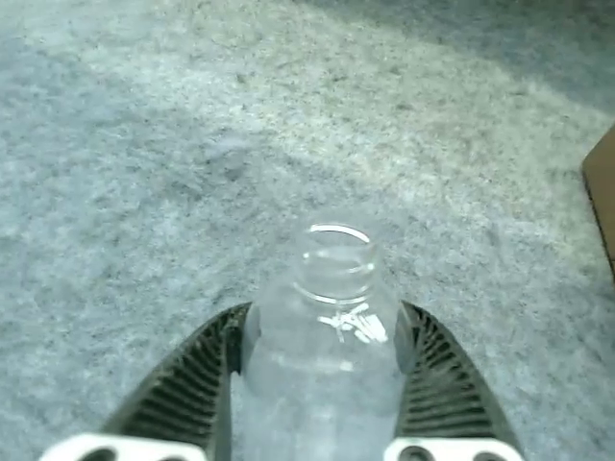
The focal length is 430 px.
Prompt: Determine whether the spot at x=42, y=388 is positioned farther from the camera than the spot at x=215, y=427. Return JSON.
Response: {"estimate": true}

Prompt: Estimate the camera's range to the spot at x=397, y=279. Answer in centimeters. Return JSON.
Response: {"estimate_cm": 19.8}

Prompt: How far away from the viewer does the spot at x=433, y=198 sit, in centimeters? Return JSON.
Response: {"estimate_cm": 21.8}

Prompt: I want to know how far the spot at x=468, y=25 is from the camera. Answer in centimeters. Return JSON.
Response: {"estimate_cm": 27.6}

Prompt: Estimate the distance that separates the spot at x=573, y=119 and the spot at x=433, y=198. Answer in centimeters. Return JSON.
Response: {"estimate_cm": 10.0}

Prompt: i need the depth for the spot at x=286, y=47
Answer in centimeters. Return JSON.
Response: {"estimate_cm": 26.2}

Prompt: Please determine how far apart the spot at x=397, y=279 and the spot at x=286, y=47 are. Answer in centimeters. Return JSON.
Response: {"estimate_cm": 15.8}

